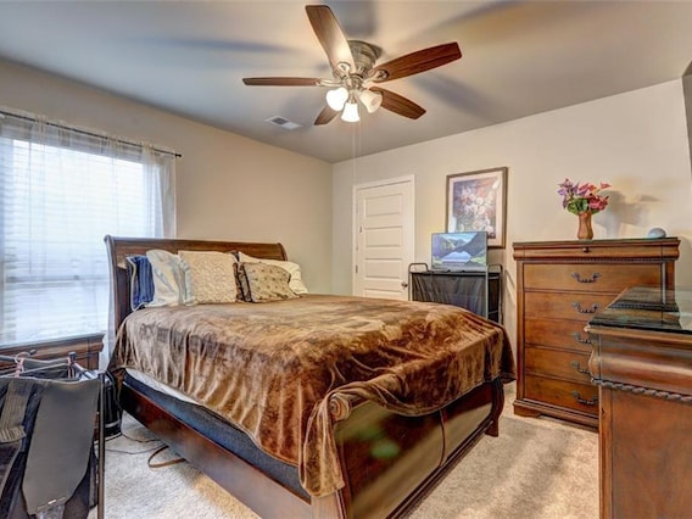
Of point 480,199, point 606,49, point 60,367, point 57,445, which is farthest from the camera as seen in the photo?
point 480,199

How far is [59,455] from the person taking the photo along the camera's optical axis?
1.34 meters

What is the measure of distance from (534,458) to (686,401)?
1.70 m

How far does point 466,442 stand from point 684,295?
1.36 meters

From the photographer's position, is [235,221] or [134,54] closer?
[134,54]

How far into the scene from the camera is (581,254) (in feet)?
8.07

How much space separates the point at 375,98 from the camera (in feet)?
7.44

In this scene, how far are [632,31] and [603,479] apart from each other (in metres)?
2.56

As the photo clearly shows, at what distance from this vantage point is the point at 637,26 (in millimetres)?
2026

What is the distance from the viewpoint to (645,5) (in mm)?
1859

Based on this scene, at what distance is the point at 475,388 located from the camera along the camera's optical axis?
2136 mm

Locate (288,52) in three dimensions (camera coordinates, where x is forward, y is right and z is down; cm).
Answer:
(240, -39, -140)

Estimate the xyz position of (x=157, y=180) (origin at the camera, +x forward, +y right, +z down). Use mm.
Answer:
(3313, -1729, -726)

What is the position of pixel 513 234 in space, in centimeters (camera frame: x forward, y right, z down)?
(351, 171, -26)

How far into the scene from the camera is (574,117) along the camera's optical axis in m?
3.12

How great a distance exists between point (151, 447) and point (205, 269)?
1.31m

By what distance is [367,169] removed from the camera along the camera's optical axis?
4.78 m

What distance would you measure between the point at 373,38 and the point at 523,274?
2.02 meters

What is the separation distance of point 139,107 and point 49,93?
0.63 metres

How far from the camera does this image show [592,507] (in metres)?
1.64

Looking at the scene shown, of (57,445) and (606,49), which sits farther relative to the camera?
(606,49)

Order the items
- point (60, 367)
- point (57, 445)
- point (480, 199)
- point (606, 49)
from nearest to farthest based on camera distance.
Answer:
point (57, 445)
point (60, 367)
point (606, 49)
point (480, 199)

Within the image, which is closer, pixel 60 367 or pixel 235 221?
pixel 60 367
